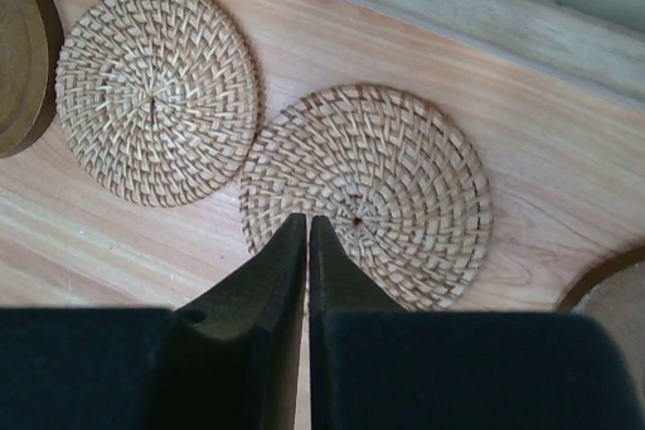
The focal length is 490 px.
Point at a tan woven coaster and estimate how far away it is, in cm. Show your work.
Pixel: (364, 156)
Edges: (254, 145), (489, 230)
Size in the image = √((489 - 254)² + (230 - 145)²) = 250 px
True size ≈ 10.2 cm
Depth = focal length × true size / size in the image = 490 × 10.2 / 250 = 20.0 cm
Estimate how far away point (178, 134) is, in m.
0.216
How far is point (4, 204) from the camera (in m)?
0.253
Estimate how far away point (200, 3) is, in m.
0.206
